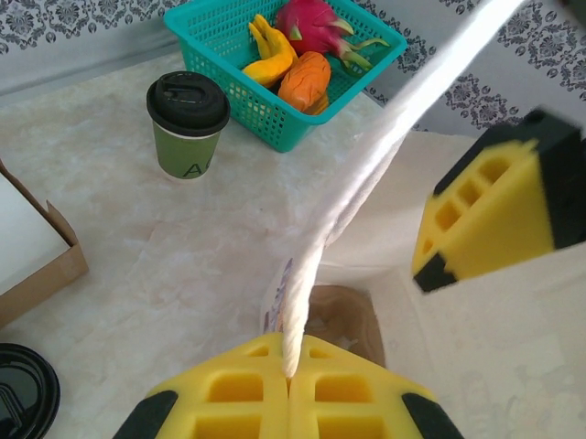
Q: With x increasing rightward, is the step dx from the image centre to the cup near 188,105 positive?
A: no
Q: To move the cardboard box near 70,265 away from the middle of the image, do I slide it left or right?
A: left
